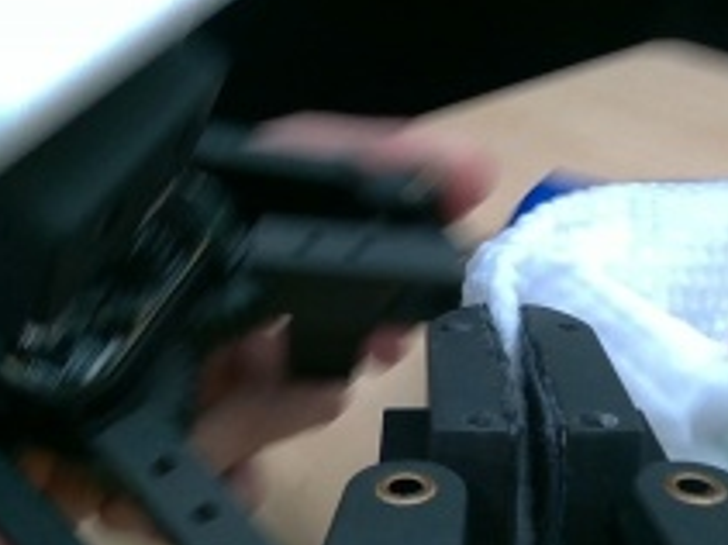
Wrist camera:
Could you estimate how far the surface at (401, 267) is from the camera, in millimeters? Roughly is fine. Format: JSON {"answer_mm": 137}
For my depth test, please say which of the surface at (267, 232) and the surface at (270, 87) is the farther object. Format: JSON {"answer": "surface at (270, 87)"}
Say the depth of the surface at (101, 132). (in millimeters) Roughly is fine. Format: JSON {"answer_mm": 90}
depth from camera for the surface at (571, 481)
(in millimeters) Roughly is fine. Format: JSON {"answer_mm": 83}
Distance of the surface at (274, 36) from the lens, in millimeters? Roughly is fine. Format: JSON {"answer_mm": 1089}
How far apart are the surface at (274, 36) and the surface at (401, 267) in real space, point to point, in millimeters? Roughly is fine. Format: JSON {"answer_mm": 1015}
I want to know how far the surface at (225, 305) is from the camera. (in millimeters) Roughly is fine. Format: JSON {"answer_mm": 135}
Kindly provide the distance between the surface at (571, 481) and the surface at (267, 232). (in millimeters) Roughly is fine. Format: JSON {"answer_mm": 79}
